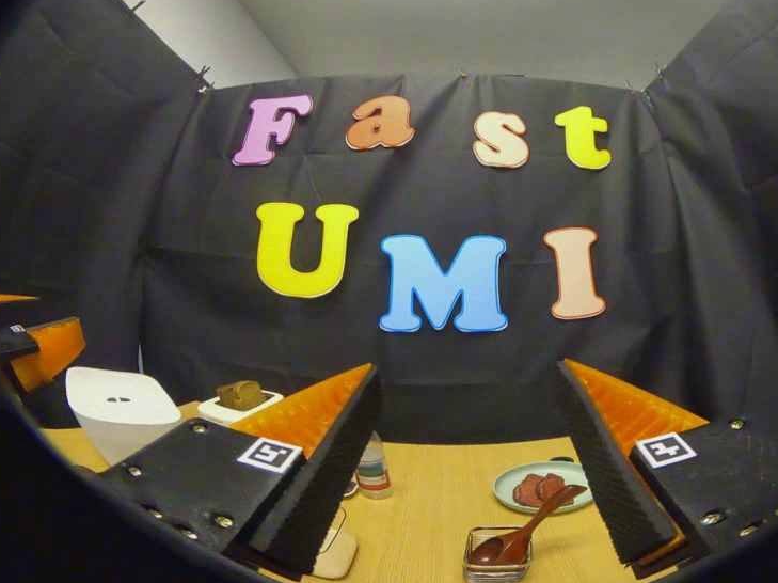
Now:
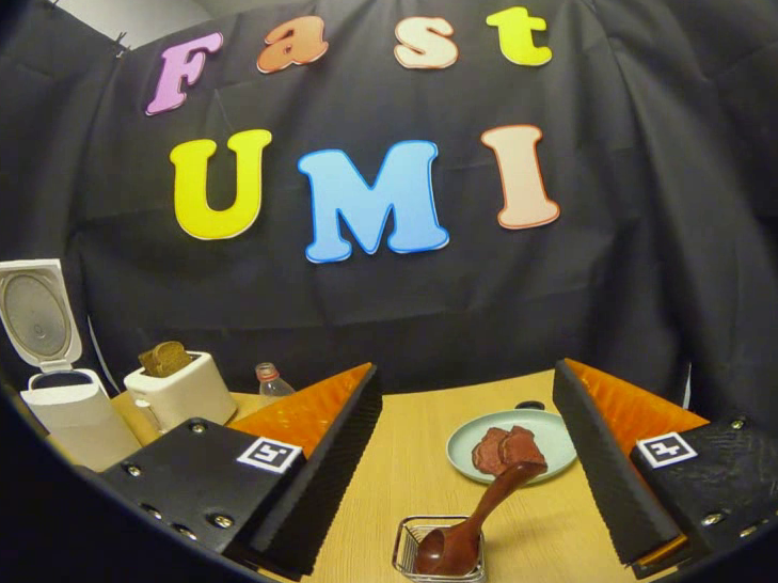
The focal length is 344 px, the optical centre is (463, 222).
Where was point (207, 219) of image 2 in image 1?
[289, 277]
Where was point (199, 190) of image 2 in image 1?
[283, 250]
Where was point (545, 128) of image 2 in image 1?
[600, 230]
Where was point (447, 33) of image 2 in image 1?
[520, 131]
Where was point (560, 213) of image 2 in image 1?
[606, 307]
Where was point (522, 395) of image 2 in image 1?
[556, 452]
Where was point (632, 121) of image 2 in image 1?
[676, 224]
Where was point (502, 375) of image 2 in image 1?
[540, 436]
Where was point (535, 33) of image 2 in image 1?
[597, 135]
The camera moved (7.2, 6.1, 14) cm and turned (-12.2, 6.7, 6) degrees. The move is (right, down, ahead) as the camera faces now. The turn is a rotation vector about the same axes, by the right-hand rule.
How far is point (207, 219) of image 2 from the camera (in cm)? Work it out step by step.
In image 1: (289, 277)
Lens distortion: too large to triangulate
Estimated depth ~ 73.0 cm
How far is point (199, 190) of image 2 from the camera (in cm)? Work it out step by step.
In image 1: (283, 250)
Lens distortion: too large to triangulate
Estimated depth ~ 72.5 cm
